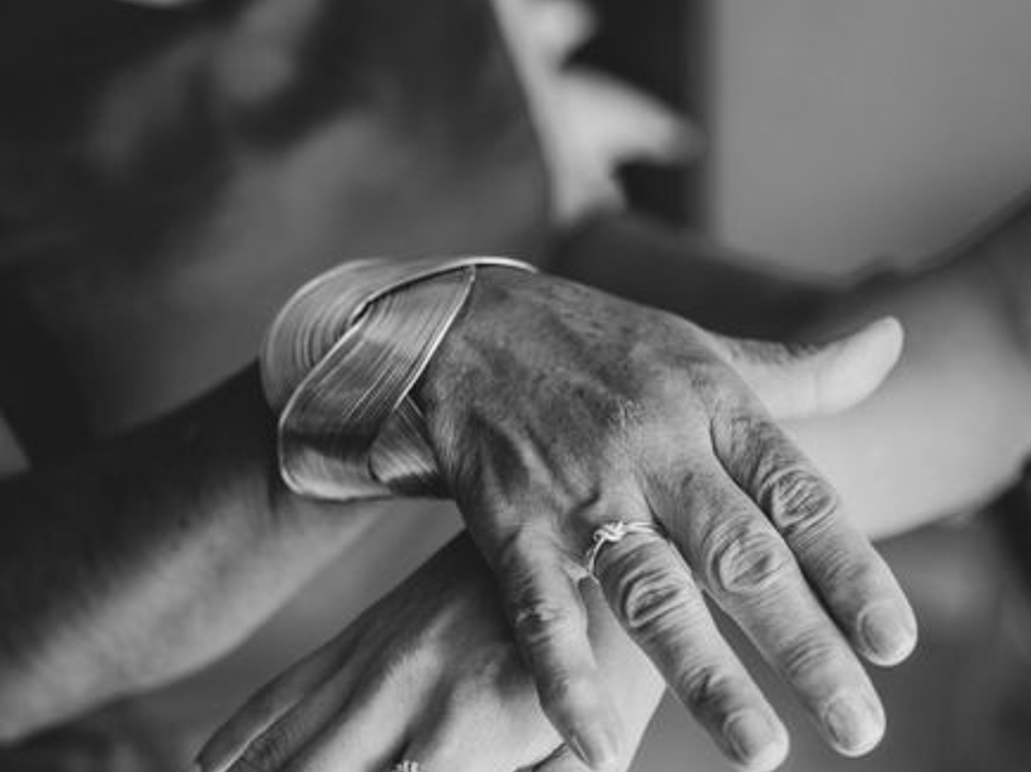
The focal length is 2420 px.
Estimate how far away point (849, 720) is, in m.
0.57
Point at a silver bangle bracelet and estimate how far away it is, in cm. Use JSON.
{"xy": [362, 374], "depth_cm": 66.2}
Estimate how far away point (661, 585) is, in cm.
59.1
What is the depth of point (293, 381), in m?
0.68
